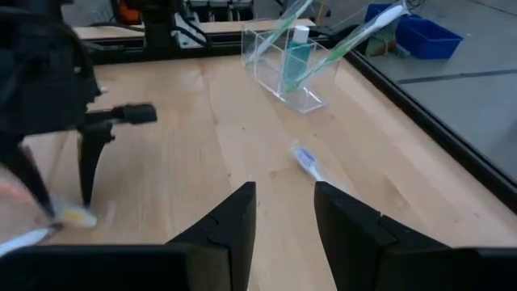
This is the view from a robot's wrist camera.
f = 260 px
Query: If this photo were flipped horizontally, which side would the toothbrush seen at (347, 45) be on, right or left?
Result: left
Query: If I flick the toothbrush seen at (347, 45) sideways toward whichever left-or-right border of the image is closest, does it go right or left?
Result: right
Query: Measuring the white cap seen at (300, 36)'s sideways offset from the gripper along the camera's right-to-left axis, is it negative or positive?
Result: negative
